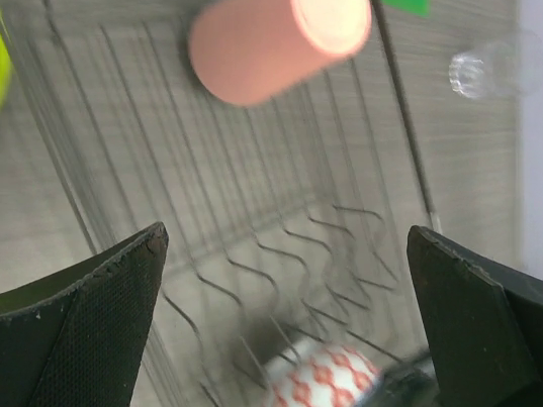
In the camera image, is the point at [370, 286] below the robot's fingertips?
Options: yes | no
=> yes
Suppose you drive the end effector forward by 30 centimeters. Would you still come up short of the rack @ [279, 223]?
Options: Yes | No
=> No
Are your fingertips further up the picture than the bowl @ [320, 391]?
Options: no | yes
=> yes
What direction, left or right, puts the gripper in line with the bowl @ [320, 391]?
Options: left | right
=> right
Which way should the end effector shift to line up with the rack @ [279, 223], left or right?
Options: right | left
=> left
